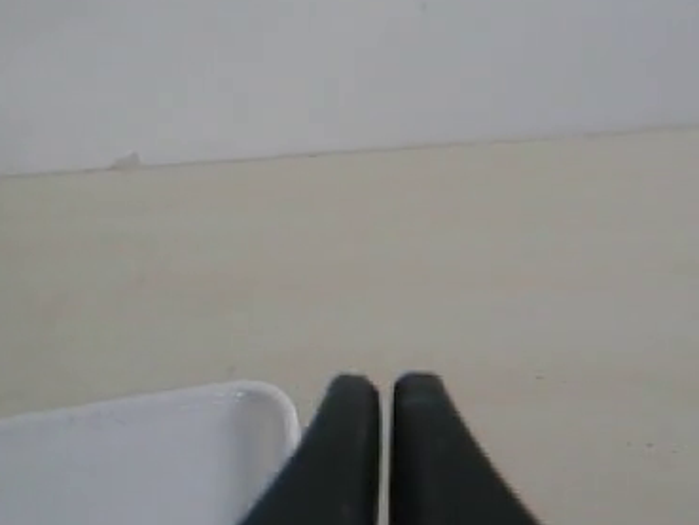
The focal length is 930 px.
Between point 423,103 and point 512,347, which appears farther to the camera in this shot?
point 423,103

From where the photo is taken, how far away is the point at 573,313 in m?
0.471

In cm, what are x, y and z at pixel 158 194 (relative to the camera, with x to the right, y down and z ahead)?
(-12.5, -4.5, 61.7)

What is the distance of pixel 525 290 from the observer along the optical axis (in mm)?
490

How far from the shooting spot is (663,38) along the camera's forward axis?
0.575m

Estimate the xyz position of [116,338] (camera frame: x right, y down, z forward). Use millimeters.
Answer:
(-120, 38, 494)

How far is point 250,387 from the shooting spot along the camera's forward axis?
440 millimetres

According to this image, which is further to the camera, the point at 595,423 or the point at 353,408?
the point at 595,423

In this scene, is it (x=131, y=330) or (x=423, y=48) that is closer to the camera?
(x=131, y=330)

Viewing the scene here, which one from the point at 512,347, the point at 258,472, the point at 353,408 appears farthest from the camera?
the point at 512,347

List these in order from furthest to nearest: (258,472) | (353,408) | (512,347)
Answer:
(512,347), (258,472), (353,408)

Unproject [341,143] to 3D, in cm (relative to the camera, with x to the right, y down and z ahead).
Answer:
(-0.5, -8.1, 63.2)

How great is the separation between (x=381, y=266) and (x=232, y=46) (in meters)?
0.179

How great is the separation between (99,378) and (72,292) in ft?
0.270

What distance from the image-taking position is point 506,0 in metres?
0.562

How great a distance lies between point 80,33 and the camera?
0.587 meters

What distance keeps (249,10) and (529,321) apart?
261 millimetres

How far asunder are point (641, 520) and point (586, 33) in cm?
32.3

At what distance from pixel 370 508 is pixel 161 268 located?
470 millimetres

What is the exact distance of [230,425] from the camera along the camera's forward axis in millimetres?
427

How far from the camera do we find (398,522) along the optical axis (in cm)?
9.5

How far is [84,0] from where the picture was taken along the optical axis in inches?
22.53

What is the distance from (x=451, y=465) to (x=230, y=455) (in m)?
0.332
